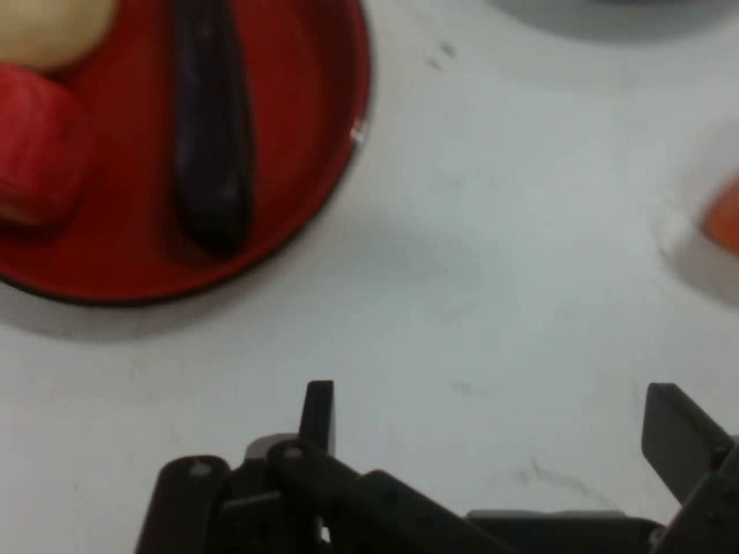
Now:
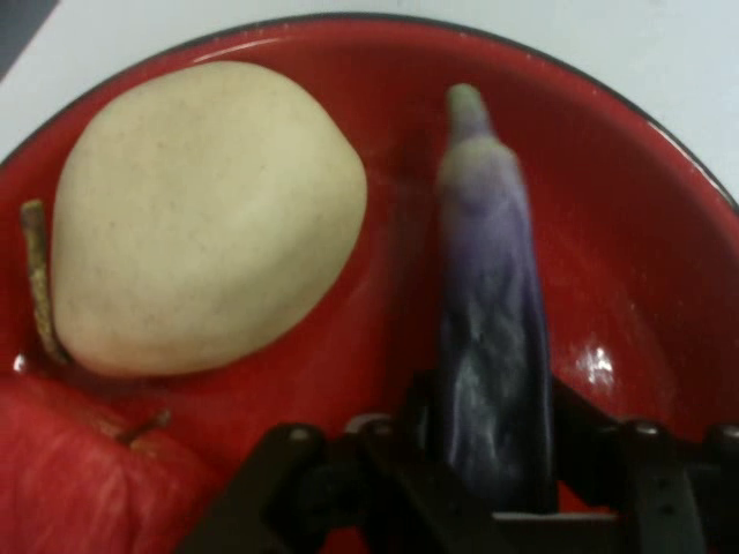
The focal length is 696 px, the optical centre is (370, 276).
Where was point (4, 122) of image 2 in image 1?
out of view
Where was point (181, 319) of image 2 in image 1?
[27, 18]
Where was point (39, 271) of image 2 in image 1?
out of view
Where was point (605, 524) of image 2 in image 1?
on the gripper
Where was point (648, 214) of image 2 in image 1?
out of view
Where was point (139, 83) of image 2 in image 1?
out of view
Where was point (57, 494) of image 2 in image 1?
out of view
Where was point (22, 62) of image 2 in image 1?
out of view
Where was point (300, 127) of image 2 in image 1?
out of view
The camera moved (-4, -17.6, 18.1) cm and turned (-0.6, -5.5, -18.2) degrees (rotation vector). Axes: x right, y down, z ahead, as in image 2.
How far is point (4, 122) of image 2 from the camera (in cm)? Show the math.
In image 1: out of view, so can't triangulate
Estimated depth ≈ 23.1 cm
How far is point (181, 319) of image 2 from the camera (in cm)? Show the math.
In image 1: (27, 18)
Lens distortion: small
With the camera's turn undone = (27, 18) rotated by (0.6, 5.5, 18.2) degrees = (198, -62)
Parallax in y = -62 - 319 = -381 px
Pixels from centre = -62 - 276 = -338 px
Depth = (focal length × move down - pixels from centre × move ahead) / parallax = (696 × (-17.6) - (-338) × 18.1) / (-381) = (-12249.6 - (-6117.8)) / (-381) = -6131.8 / (-381) = 16.1 cm
